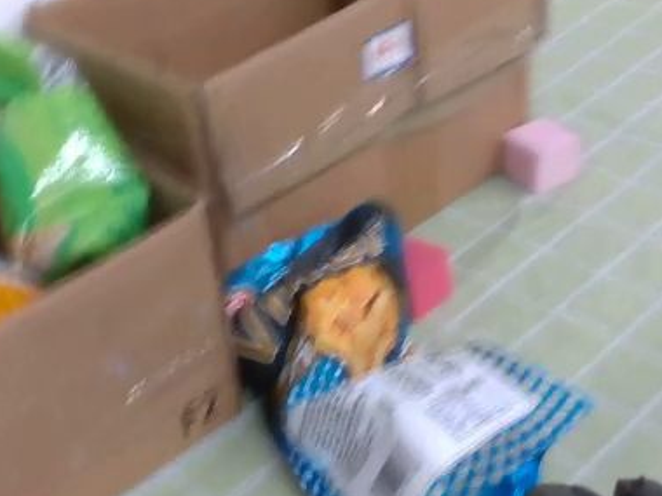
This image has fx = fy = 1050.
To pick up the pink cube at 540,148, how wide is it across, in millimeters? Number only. 50
